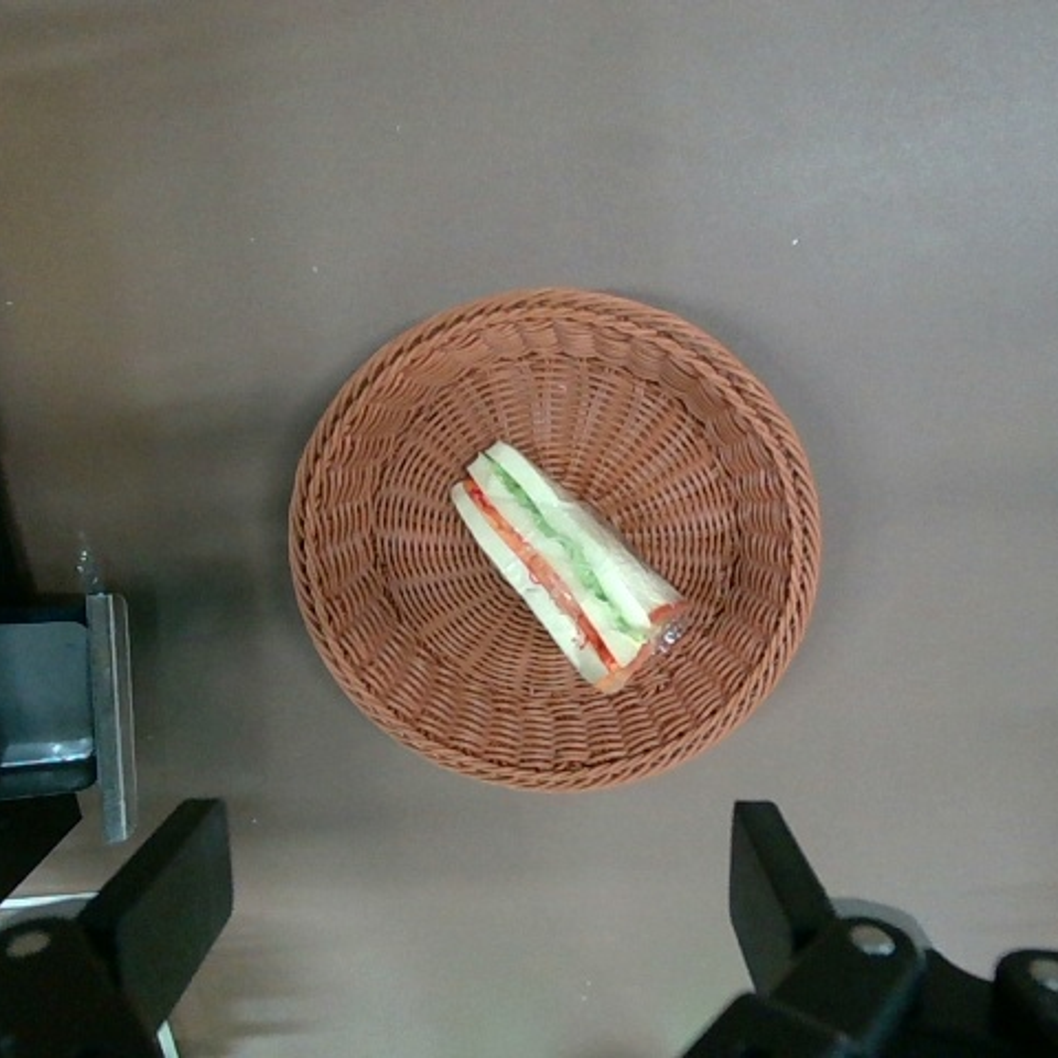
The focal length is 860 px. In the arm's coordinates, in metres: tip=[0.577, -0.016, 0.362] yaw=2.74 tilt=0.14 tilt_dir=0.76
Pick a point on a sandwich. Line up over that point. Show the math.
Sandwich: at (596, 596)
Going straight down, the gripper lands at: (557, 459)
Offset right in the picture ≈ 0.022 m
Offset up in the picture ≈ -0.048 m
Picture right, in the arm's axes = (cos(yaw), sin(yaw)) = (cos(2.74), sin(2.74)) = (-0.920, 0.391)
Picture up, in the arm's axes = (-sin(yaw), cos(yaw)) = (-0.391, -0.920)
Move = offset right * picture right + offset up * picture up = 0.022 * (-0.920, 0.391) + (-0.048) * (-0.391, -0.920) = (-0.001, 0.053) m
Goal = tip + move = (0.577, -0.016) + (-0.001, 0.053) = (0.576, 0.037) m
Distance to move = sqrt((-0.001)^2 + 0.053^2) = 0.053 m
Lined up before the move (within 0.02 m)? 0.053 >= 0.02, so no
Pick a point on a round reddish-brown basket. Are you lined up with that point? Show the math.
Round reddish-brown basket: at (629, 406)
Going straight down, the gripper lands at: (557, 459)
Offset right in the picture ≈ 0.040 m
Offset up in the picture ≈ 0.030 m
Picture right, in the arm's axes = (cos(yaw), sin(yaw)) = (cos(2.74), sin(2.74)) = (-0.920, 0.391)
Picture up, in the arm's axes = (-sin(yaw), cos(yaw)) = (-0.391, -0.920)
Move = offset right * picture right + offset up * picture up = 0.040 * (-0.920, 0.391) + 0.030 * (-0.391, -0.920) = (-0.049, -0.012) m
Goal = tip + move = (0.577, -0.016) + (-0.049, -0.012) = (0.528, -0.028) m
Distance to move = sqrt((-0.049)^2 + (-0.012)^2) = 0.050 m
Lined up (within 0.02 m)? 0.050 >= 0.02, so no
